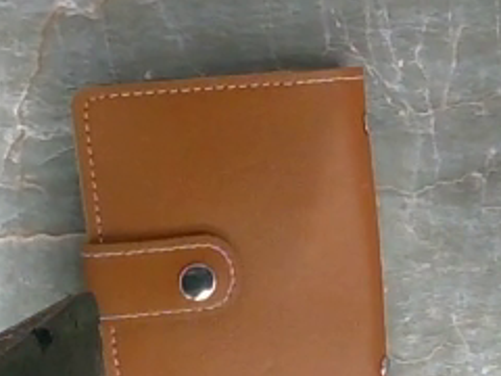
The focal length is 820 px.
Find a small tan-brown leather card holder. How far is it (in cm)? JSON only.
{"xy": [230, 189], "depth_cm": 21.8}
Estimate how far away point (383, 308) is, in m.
0.244
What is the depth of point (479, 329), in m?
0.265
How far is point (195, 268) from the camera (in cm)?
21.4
